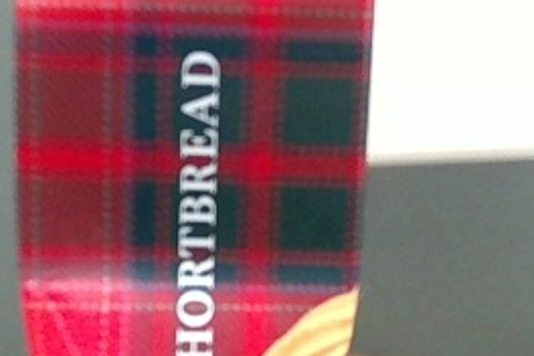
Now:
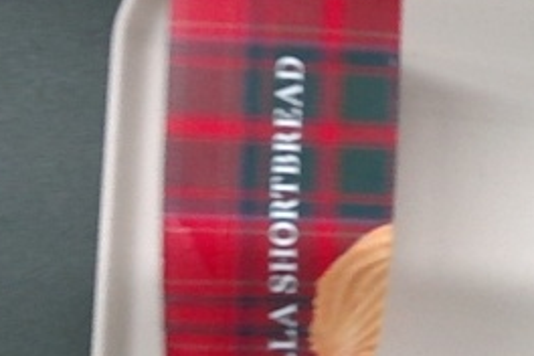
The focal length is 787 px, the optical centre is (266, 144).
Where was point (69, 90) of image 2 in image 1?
out of view
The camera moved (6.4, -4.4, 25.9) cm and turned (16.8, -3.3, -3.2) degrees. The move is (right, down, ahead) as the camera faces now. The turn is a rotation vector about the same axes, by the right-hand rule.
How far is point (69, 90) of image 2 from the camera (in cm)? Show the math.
Match in image 1: out of view, so can't triangulate
Estimated depth ≈ 22.9 cm
